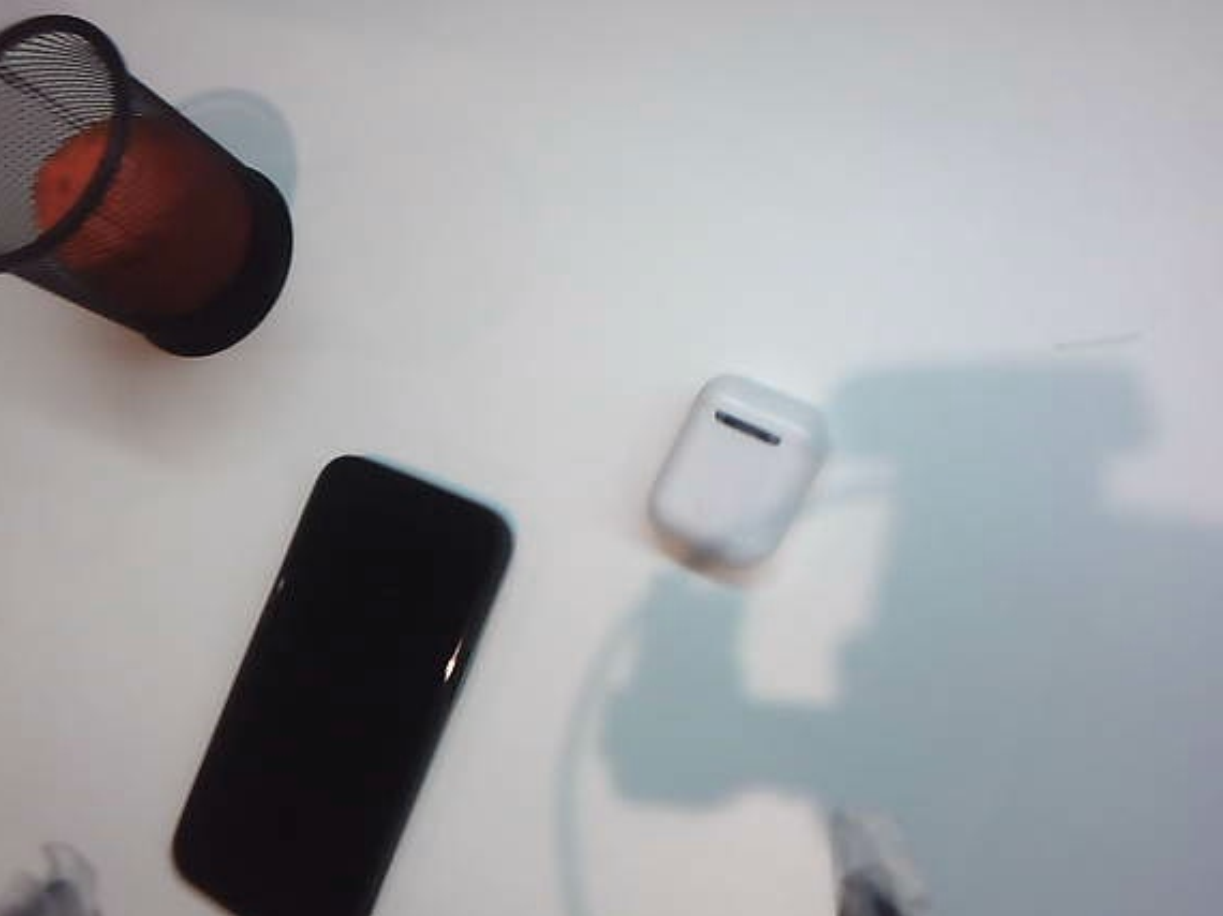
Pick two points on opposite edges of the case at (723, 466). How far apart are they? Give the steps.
Actual size: about 4.3 cm
Endpoints: (675, 441), (799, 506)
Size in the image = sqrt((799 - 675)^2 + (506 - 441)^2) = 140 px
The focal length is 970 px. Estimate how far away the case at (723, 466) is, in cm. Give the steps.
Distance = focal length * actual size / size in the image = 970 * 4.3 / 140 = 29.8 cm
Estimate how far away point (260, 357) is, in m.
0.395
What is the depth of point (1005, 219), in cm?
30.5
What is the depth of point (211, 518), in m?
0.390
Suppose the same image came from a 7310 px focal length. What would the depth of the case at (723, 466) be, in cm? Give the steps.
Distance = focal length * actual size / size in the image = 7310 * 4.3 / 140 = 224.5 cm
